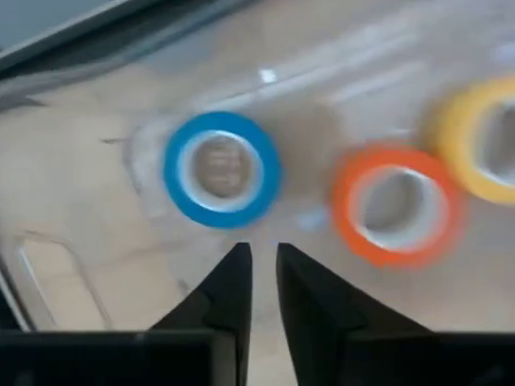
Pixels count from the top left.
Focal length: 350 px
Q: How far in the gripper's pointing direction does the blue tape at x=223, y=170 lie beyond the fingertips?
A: Roughly 104 millimeters ahead of the tips.
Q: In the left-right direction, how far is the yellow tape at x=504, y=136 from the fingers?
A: Maybe 123 millimeters right.
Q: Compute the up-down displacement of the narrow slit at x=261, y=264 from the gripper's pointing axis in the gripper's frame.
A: Looks like 61 millimeters down.
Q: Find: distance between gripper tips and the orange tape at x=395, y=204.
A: Roughly 112 millimeters.
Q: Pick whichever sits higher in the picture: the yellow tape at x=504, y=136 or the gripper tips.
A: The yellow tape at x=504, y=136 is higher in the picture.
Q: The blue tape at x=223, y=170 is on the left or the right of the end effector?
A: I'd say left.
